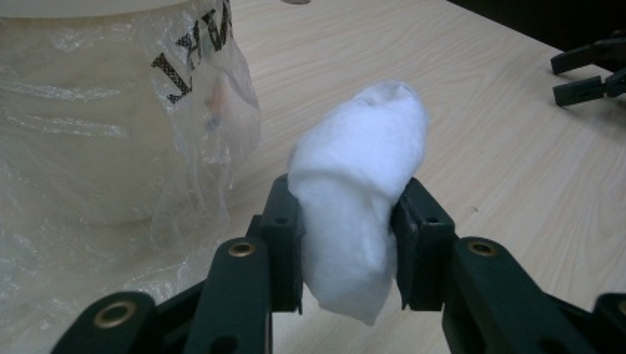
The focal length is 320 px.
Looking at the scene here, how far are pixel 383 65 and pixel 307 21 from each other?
4.96 inches

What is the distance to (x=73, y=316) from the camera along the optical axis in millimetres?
157

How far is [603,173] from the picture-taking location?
11.40 inches

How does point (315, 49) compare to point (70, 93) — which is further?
point (315, 49)

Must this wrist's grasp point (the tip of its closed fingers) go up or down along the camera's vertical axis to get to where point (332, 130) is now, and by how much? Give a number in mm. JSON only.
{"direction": "up", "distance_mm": 21}

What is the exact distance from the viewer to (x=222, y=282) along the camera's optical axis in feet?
0.199

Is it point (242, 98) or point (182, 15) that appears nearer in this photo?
point (182, 15)

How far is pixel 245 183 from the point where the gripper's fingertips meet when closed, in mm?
127

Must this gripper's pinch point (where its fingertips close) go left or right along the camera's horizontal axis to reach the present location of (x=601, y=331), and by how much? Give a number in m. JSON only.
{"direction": "right", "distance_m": 0.041}

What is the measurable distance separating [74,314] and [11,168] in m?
0.078

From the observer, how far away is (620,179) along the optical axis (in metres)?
0.287

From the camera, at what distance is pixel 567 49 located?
531mm

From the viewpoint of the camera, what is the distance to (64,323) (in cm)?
15.5

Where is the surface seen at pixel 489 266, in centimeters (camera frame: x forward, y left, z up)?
(6.4, -3.5, -1.8)

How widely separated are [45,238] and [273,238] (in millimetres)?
155

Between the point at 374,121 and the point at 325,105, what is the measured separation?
0.214m

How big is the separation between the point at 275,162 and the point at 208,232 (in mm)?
74

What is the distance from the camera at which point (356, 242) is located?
0.084 metres

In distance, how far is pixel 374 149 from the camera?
87mm

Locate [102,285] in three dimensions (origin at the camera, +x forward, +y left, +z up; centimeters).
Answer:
(16.8, 11.1, -5.7)

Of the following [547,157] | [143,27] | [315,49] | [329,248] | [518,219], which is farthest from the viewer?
[315,49]

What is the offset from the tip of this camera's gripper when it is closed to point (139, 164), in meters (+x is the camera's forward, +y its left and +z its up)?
(0.031, 0.088, 0.013)

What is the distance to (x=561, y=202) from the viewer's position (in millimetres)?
258

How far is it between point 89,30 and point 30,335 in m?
0.144

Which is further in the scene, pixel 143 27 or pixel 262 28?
pixel 262 28

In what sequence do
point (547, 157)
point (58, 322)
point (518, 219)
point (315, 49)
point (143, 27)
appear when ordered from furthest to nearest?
point (315, 49)
point (547, 157)
point (518, 219)
point (58, 322)
point (143, 27)

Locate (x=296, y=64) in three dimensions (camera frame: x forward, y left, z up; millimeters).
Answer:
(340, 18, 120)
